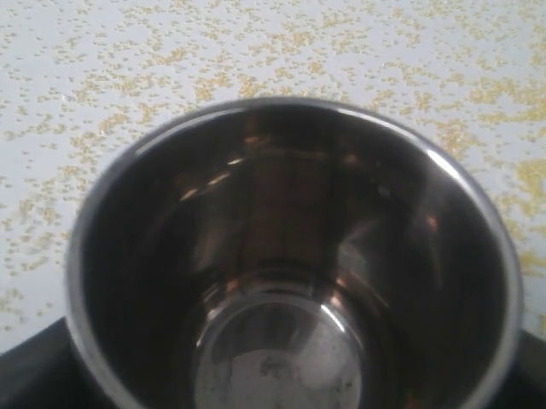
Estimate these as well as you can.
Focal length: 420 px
TCP lateral offset to the empty steel cup at 291,256 ... 0.004 m right
TCP approach distance the empty steel cup at 291,256 ... 0.016 m
